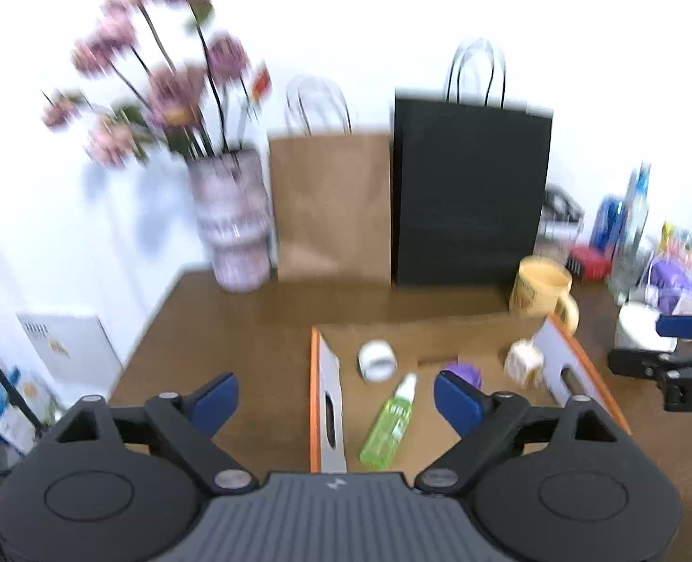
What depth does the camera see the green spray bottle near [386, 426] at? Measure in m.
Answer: 0.350 m.
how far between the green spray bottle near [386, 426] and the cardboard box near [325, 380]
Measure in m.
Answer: 0.085 m.
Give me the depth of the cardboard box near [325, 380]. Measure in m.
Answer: 0.380 m.
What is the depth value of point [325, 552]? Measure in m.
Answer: 0.040 m.
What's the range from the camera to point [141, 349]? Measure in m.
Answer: 0.488 m.
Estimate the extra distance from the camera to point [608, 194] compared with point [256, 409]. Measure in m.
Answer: 0.224 m.
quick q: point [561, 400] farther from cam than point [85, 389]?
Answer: No.
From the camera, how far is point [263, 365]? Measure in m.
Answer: 0.468 m.
